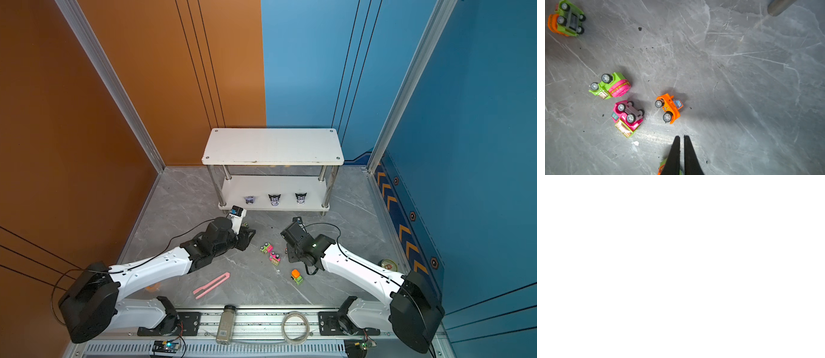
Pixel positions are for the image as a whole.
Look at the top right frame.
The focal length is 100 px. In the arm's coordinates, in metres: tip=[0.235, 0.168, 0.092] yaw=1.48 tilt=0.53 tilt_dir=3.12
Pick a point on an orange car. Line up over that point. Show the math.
Orange car: at (669, 107)
Where the gripper would land: (682, 118)
Error right in the picture ≈ -0.020 m
Error up in the picture ≈ 0.021 m
Picture right, in the arm's axes = (cos(yaw), sin(yaw)) = (cos(1.48), sin(1.48)) = (0.091, 0.996)
Picture up, in the arm's axes = (-sin(yaw), cos(yaw)) = (-0.996, 0.091)
Move = error right * picture right + error up * picture up = -0.020 * (0.091, 0.996) + 0.021 * (-0.996, 0.091) = (-0.023, -0.018) m
New position = tip + move = (0.235, 0.168) + (-0.023, -0.018) = (0.212, 0.150) m
Distance to move = sqrt((-0.023)^2 + (-0.018)^2) = 0.029 m
Already lined up (within 0.02 m)? 0.029 >= 0.02, so no
